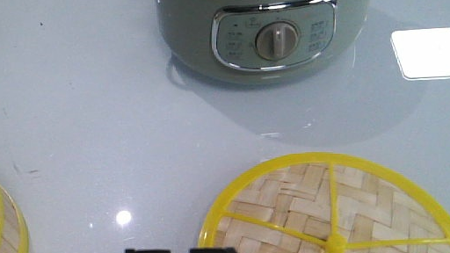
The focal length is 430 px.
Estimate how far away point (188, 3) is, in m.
0.43
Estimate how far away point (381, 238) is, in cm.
34.8
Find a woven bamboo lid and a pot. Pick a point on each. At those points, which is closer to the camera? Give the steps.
Woven bamboo lid: pixel (352, 249), depth ≈ 34.1 cm
Pot: pixel (242, 23), depth ≈ 40.9 cm
Compare the depths: 34.1 < 40.9
Closer to the camera: woven bamboo lid
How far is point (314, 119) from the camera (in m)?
0.47
